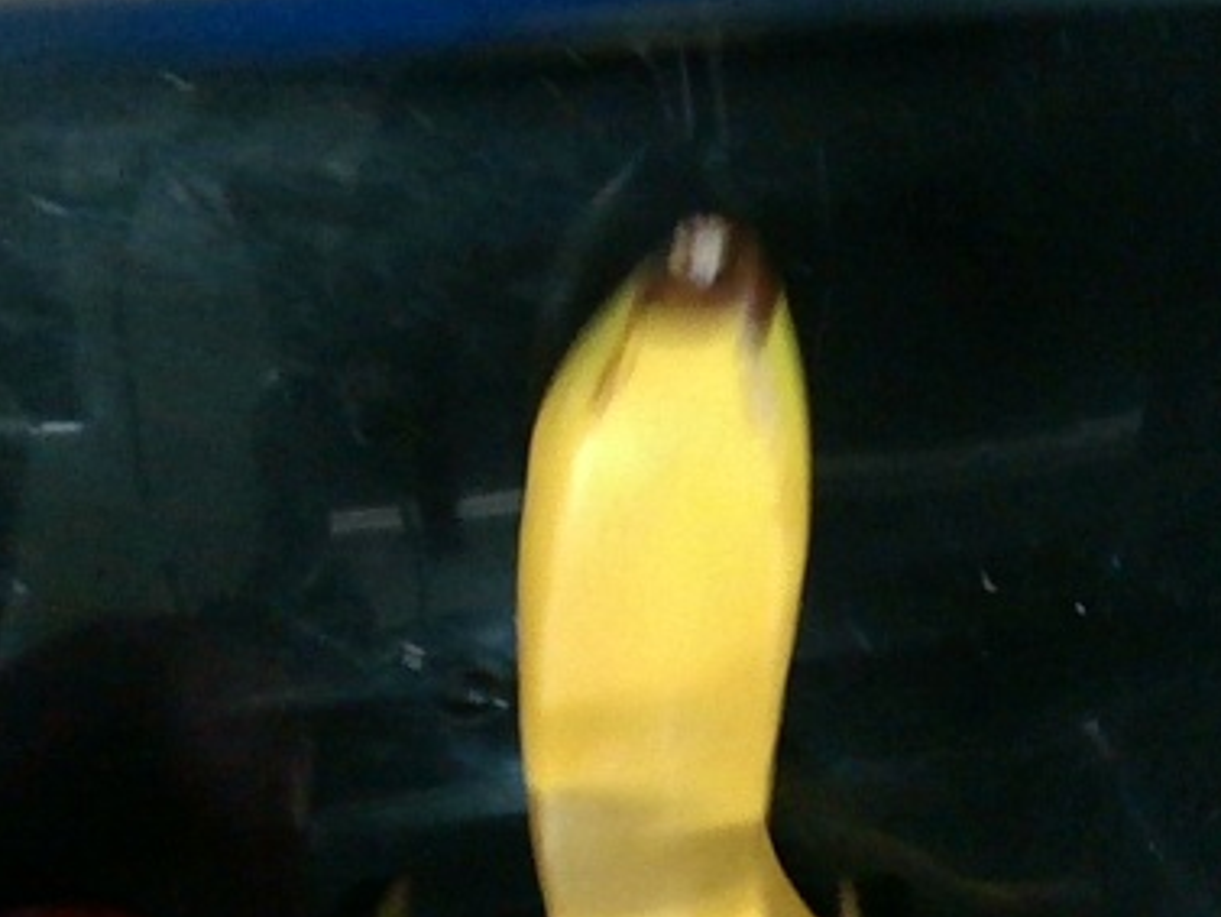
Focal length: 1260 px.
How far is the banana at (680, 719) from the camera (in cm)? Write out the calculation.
True span ≈ 3.6 cm
Endpoints: (521, 740), (781, 706)
Apparent span = √((781 - 521)² + (740 - 706)²) = 262 px
Distance = focal length · true span / apparent span = 1260 · 3.6 / 262 = 17.3 cm
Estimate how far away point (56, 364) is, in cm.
16.3
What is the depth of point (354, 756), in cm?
20.1
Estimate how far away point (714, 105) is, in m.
0.157
